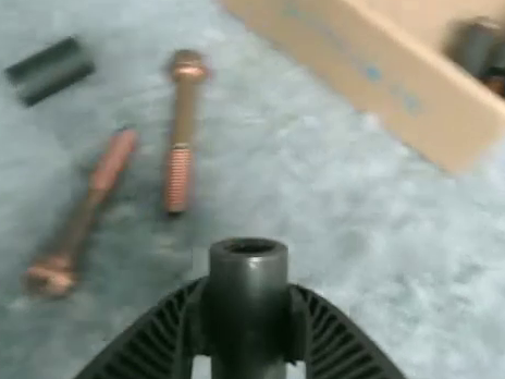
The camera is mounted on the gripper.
[INFO] width across the loose black sleeve: 0.019 m
[INFO] longest extent of the loose black sleeve: 0.034 m
[INFO] camera range to the loose black sleeve: 0.208 m
